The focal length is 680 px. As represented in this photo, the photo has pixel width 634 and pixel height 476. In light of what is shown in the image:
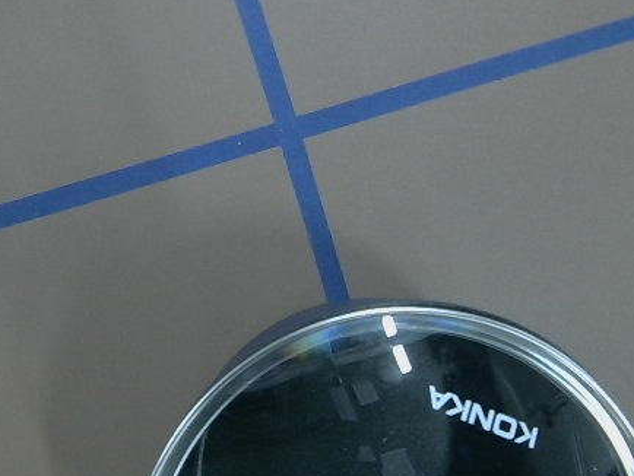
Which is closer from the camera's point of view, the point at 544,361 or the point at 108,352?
the point at 544,361

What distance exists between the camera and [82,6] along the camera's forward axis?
292mm

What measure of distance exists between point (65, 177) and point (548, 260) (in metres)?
0.216

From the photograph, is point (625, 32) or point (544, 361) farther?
point (625, 32)

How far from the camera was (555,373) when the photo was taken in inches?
8.64

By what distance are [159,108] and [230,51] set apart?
0.039m

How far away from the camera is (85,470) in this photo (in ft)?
0.954

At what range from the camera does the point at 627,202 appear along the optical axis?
31.1 centimetres

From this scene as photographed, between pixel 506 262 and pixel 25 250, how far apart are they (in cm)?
21.1

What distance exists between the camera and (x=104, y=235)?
29.2cm

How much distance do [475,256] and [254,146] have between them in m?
0.109

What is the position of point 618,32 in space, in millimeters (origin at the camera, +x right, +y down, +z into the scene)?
(134, -91, 311)

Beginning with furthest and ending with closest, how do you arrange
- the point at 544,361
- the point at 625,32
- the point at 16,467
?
the point at 625,32, the point at 16,467, the point at 544,361

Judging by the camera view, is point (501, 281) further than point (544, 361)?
Yes

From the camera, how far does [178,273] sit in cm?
29.5

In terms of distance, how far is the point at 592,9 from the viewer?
0.310m

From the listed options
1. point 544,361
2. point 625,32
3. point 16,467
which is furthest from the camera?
point 625,32

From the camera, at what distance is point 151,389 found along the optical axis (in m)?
0.293

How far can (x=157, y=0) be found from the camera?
0.966 ft

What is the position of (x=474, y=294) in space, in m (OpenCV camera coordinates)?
(0.070, 0.025, 0.305)

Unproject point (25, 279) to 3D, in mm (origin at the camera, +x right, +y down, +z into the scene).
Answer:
(-126, 18, 289)

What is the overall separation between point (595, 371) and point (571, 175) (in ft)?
0.293
